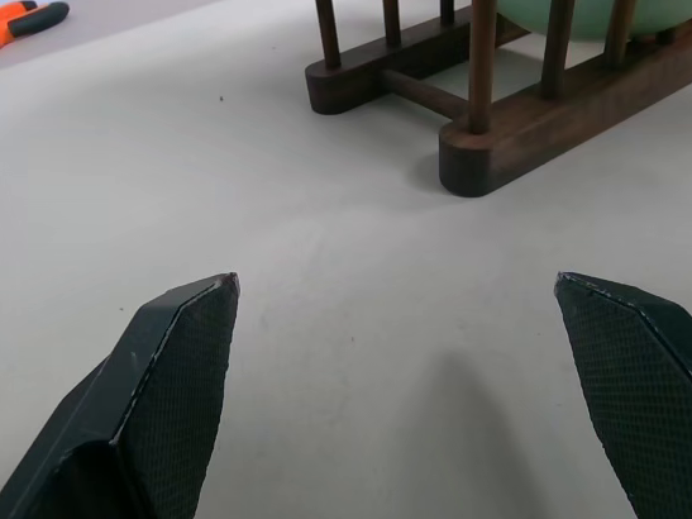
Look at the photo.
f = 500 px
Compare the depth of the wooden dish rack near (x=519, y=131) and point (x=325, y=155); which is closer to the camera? The wooden dish rack near (x=519, y=131)
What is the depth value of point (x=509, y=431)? 11.1 cm
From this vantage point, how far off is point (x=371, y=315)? 14.0 cm
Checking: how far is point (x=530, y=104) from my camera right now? 18.5 cm
